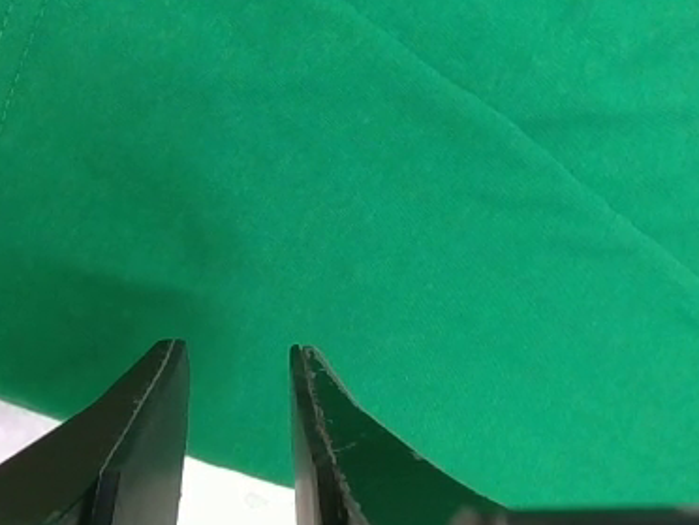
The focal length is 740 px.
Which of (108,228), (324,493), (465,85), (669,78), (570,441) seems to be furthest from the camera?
(570,441)

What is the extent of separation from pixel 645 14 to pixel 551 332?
3.90 inches

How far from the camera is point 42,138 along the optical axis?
5.85 inches

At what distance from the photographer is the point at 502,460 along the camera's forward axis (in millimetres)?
242

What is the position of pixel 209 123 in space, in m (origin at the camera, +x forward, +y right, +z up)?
(0.166, -0.032, 0.032)

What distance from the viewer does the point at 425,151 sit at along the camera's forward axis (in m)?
0.196

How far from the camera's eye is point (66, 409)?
0.542ft

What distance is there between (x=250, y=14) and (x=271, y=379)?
0.092 m

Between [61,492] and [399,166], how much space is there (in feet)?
0.447

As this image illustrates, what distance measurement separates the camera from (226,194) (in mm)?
173

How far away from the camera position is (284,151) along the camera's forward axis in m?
0.177

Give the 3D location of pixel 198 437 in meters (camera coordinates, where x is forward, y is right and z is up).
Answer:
(0.186, -0.039, -0.045)

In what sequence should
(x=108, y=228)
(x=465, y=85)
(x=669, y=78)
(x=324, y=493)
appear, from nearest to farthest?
1. (x=324, y=493)
2. (x=108, y=228)
3. (x=465, y=85)
4. (x=669, y=78)

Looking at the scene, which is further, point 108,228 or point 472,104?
point 472,104

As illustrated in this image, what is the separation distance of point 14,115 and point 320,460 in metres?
0.102

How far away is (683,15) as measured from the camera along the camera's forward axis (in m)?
0.229

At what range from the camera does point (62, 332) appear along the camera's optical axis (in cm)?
16.1

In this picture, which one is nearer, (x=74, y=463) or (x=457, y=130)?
(x=74, y=463)

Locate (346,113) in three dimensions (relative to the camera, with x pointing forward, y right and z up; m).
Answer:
(0.182, -0.001, 0.037)

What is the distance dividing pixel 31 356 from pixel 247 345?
0.173 feet

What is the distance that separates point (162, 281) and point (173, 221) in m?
0.015

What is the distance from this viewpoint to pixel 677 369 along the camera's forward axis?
0.272 m

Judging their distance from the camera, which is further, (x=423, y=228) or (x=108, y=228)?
(x=423, y=228)
